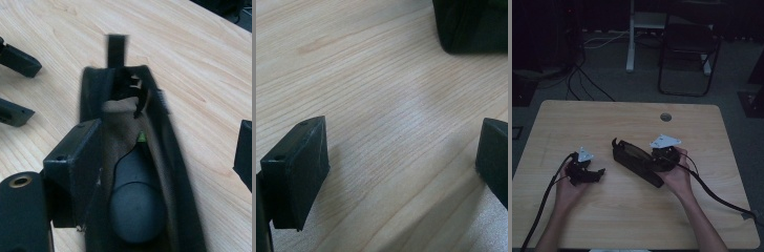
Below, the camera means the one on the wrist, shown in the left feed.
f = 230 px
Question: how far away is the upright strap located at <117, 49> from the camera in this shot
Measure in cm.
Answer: 19.2 centimetres

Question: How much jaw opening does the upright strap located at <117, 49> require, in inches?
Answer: 0.6 inches

